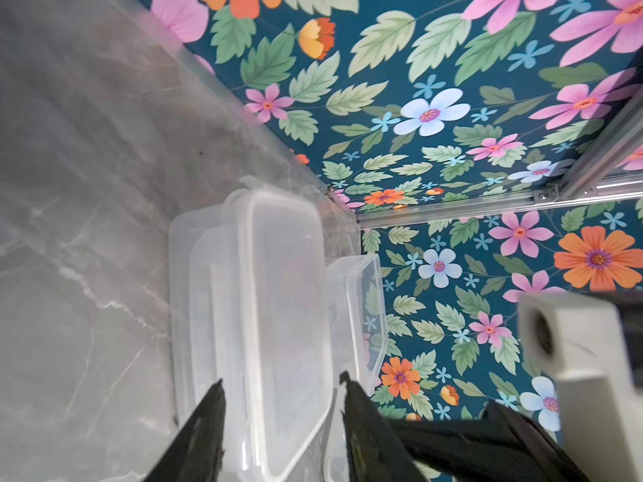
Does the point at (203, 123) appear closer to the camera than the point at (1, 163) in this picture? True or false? False
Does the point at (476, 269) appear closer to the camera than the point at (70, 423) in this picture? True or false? False
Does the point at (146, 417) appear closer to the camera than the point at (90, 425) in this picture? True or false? False
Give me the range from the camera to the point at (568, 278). 0.599 m
